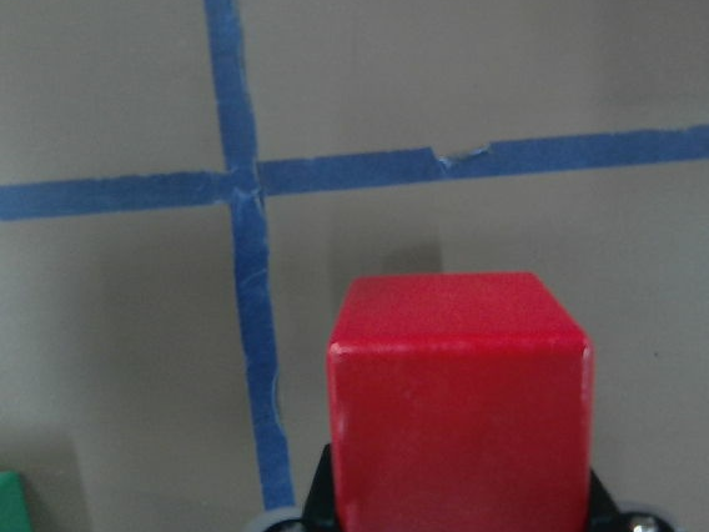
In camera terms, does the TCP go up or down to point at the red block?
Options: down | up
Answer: up
